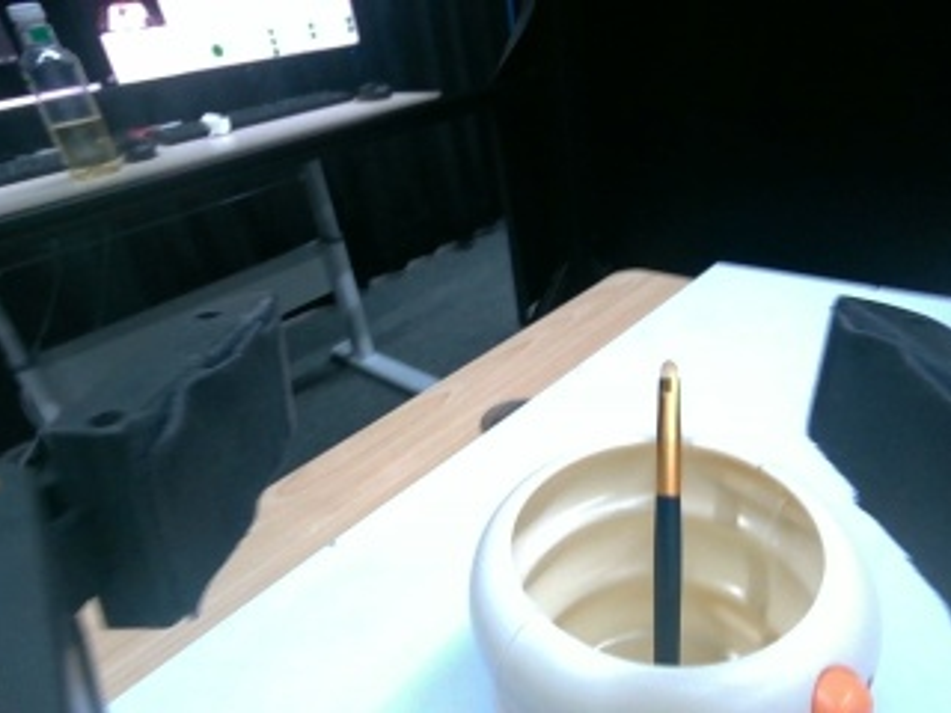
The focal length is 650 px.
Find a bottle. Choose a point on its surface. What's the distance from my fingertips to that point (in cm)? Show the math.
Where the fingertips would meet: at (565, 368), depth ≈ 11.2 cm
Bottle: at (52, 66), depth ≈ 94.8 cm
Ahead = object depth - fingertip depth = 94.8 - 11.2 = 83.6 cm
Right of the fingertips ≈ -68.5 cm
Down from the fingertips ≈ -43.2 cm
Straight-line distance = sqrt(ahead^2 + right^2 + down^2) = sqrt(83.6^2 + (-68.5)^2 + (-43.2)^2) = 116.4 cm
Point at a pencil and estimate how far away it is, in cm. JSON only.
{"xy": [667, 527], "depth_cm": 18.7}
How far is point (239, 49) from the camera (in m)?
1.433
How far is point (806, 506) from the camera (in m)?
0.170
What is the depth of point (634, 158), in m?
1.189
